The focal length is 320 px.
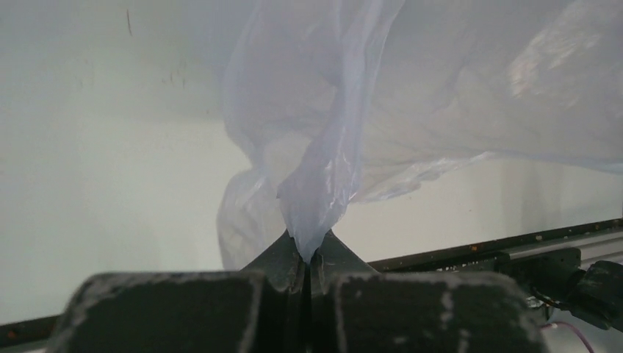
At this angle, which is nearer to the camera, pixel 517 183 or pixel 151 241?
pixel 151 241

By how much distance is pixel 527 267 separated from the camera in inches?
21.51

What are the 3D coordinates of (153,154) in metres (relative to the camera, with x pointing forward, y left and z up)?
(0.360, 0.182, 0.027)

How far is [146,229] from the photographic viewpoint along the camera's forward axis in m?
0.364

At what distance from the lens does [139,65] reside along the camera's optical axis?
349 mm

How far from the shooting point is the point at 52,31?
12.70 inches

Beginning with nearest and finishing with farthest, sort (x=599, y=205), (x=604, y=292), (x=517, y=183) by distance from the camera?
1. (x=604, y=292)
2. (x=517, y=183)
3. (x=599, y=205)

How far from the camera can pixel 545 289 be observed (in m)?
0.526

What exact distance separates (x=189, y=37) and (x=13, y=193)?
9.70 inches

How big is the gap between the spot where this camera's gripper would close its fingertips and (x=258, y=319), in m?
0.114

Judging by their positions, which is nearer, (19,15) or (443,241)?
(19,15)

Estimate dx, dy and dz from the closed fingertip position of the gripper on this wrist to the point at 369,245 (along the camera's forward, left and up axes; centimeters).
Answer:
(30.8, -8.3, -8.0)

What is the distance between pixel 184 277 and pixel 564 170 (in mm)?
719

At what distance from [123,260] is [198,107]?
7.75 inches

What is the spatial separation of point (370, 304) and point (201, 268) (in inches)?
15.56

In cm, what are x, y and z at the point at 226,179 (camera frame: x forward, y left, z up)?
(38.8, 10.6, -0.2)

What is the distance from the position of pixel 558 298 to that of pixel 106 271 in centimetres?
65.6

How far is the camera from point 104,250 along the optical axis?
1.155 ft

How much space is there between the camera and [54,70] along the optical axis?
32.5cm

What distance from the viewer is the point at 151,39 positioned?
1.154 ft

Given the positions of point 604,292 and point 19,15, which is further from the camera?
point 604,292

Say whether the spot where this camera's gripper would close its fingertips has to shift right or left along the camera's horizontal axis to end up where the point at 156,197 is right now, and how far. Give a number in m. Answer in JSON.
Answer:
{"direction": "left", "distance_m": 0.180}

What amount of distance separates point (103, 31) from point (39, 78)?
80 mm

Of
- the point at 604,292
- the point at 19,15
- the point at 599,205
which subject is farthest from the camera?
the point at 599,205

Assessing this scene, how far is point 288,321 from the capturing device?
0.052m

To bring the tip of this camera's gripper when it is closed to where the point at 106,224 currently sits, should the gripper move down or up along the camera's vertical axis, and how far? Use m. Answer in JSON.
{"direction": "down", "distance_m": 0.035}

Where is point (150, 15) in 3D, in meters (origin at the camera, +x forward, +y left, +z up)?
(0.349, 0.182, 0.181)
